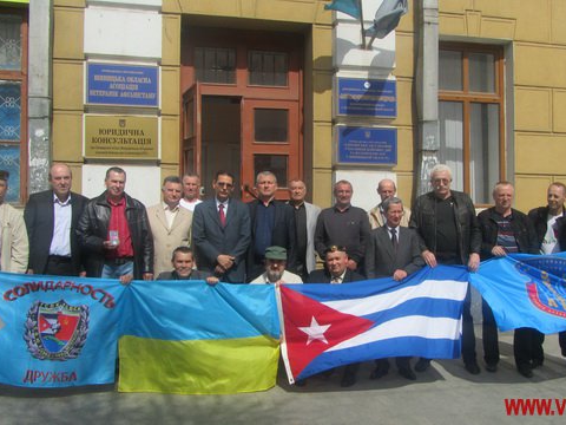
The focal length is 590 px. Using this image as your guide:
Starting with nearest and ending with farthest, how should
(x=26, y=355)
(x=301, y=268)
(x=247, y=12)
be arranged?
(x=26, y=355), (x=301, y=268), (x=247, y=12)

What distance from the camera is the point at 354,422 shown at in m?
4.55

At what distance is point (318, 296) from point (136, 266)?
176cm

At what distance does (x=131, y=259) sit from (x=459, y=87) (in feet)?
18.2

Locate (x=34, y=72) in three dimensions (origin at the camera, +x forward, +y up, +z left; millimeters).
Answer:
(7046, 1619, 2871)

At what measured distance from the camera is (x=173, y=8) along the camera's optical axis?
7.48 meters

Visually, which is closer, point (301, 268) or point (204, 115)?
point (301, 268)

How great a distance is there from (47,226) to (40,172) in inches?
66.9

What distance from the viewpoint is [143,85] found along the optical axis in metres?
7.31

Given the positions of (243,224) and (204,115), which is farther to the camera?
(204,115)

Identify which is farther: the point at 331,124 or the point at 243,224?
the point at 331,124

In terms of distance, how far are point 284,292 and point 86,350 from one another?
175cm

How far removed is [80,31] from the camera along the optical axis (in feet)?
23.7

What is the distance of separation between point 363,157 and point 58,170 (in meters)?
3.84

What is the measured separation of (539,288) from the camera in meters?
5.53

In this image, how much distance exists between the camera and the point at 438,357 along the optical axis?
5.36 metres

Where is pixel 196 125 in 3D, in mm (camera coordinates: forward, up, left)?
(7197, 1040, 1036)

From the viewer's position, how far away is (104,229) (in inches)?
220

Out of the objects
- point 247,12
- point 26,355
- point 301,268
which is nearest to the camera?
point 26,355

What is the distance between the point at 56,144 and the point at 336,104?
3.49 m

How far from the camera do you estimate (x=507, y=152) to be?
8.56 m

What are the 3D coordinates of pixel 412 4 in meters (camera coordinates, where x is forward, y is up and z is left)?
(8.09, 2.86, -1.77)

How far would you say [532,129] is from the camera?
846 cm
